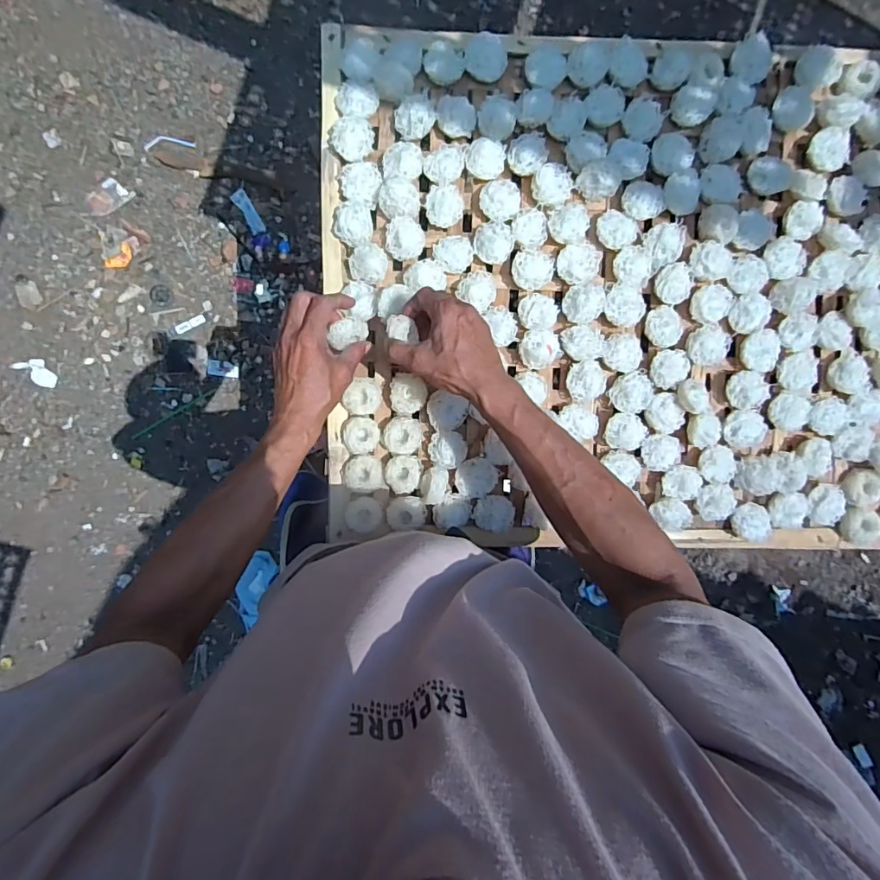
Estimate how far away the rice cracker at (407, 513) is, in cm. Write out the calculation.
Opposite edges: (385, 513), (428, 513)
Actual size ≈ 5.2 cm
Size in the image = 428 - 385 = 43 px
Focal length ≈ 490 px
Distance = focal length · actual size / size in the image = 490 · 5.2 / 43 = 59.3 cm
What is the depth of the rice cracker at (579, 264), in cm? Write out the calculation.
Opposite edges: (555, 263), (601, 263)
Actual size ≈ 5.4 cm
Size in the image = 601 - 555 = 46 px
Distance = focal length · actual size / size in the image = 490 · 5.4 / 46 = 57.5 cm
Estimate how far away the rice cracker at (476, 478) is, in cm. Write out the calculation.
Opposite edges: (454, 477), (498, 477)
Actual size ≈ 5.4 cm
Size in the image = 498 - 454 = 44 px
Distance = focal length · actual size / size in the image = 490 · 5.4 / 44 = 60.1 cm
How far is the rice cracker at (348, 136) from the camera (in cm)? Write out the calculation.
Opposite edges: (327, 139), (374, 139)
Actual size ≈ 5.5 cm
Size in the image = 374 - 327 = 47 px
Distance = focal length · actual size / size in the image = 490 · 5.5 / 47 = 57.3 cm
